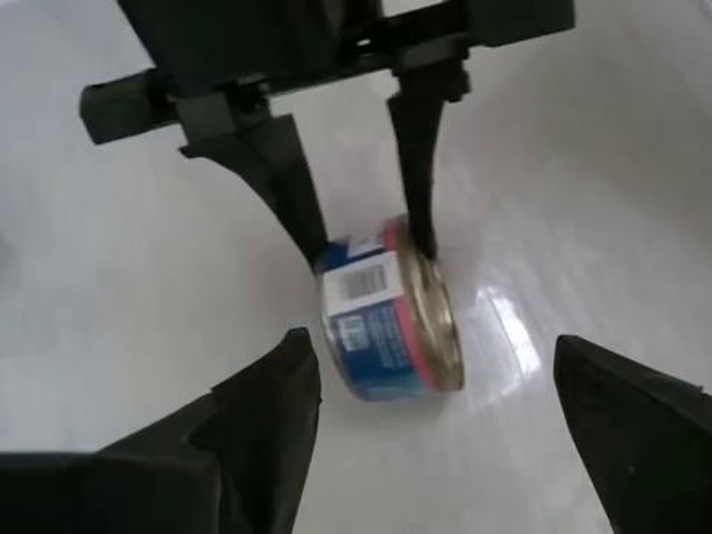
Question: How far apart are the surface at (592, 433) and the surface at (384, 451) in real space, point to point?
A) 74 millimeters
B) 181 millimeters
C) 116 millimeters
D) 282 millimeters
Answer: B

Question: Report the depth value at the surface at (70, 324).
A) 199 millimeters
B) 85 millimeters
C) 130 millimeters
D) 305 millimeters
Answer: D

Question: what is distance between the surface at (266, 138) and the surface at (281, 68)
A) 69 millimeters
B) 39 millimeters
Answer: A

